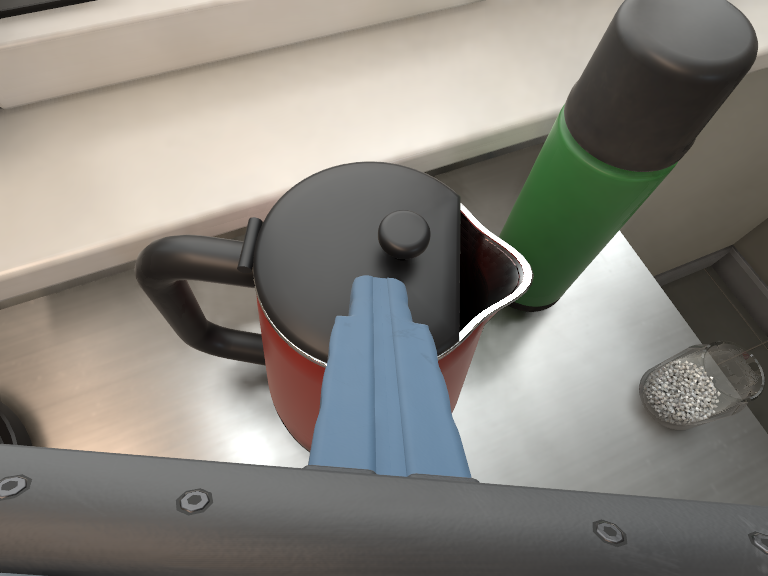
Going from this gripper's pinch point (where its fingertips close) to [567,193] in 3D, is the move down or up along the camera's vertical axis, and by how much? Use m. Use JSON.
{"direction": "up", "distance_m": 0.067}

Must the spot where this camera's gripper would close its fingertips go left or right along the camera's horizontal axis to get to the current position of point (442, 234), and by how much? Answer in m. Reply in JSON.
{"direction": "right", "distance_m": 0.032}

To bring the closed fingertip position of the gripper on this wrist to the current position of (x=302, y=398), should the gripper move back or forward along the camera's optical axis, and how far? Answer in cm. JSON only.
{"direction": "forward", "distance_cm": 7.1}

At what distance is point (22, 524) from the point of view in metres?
0.061

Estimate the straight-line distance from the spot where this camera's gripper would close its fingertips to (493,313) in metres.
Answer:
0.065

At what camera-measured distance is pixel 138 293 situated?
0.445 m

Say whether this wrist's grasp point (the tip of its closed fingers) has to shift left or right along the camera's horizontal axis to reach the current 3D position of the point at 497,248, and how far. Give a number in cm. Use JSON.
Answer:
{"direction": "right", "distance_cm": 6.3}

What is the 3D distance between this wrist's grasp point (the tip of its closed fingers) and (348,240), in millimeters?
45

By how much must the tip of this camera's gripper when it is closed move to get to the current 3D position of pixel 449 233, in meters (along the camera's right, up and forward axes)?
(0.036, 0.034, 0.041)

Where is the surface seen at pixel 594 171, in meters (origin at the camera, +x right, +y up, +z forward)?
(0.123, 0.068, 0.289)

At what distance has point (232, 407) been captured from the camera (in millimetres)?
405

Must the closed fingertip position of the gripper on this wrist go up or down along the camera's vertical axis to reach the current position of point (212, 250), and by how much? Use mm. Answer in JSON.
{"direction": "up", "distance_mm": 26}

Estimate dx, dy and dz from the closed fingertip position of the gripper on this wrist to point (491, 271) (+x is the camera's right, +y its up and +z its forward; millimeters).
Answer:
(62, 16, 63)

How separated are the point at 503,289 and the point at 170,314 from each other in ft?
0.657

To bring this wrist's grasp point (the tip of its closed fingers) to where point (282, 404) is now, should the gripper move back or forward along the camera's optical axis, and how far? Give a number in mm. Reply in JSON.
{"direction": "forward", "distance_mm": 123}

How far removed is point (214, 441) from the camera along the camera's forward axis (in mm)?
392

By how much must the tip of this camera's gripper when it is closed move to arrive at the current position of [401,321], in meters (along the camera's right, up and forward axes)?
(0.009, -0.004, -0.047)

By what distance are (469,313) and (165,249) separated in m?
0.190

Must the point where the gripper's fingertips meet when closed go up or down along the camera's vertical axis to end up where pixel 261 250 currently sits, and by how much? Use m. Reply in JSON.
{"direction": "up", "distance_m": 0.025}

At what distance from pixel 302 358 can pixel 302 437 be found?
14.3 cm
